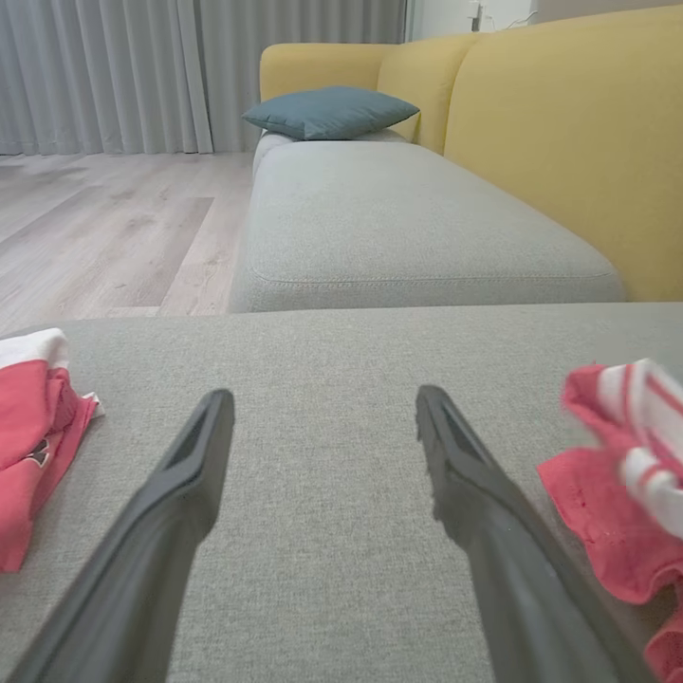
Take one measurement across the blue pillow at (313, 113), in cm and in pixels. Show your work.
Actual span: about 63.2 cm
Edges: (246, 113), (415, 113)
Span in the image = 415 - 246 = 169 px
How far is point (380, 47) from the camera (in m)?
2.528
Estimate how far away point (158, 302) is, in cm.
130.0
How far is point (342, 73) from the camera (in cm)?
250.4
